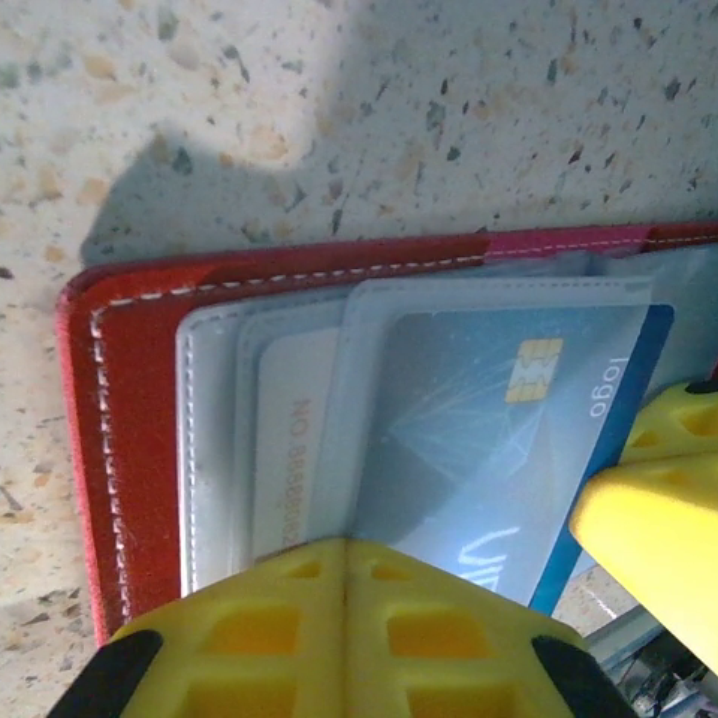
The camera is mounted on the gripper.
does the gripper need to shift left to line up with the blue card at pixel <486, 436>
Reply YES or NO.
NO

In the wrist camera image, does the gripper need to move up or down to point straight at the blue card at pixel <486, 436>?
Up, toward the blue card at pixel <486, 436>.

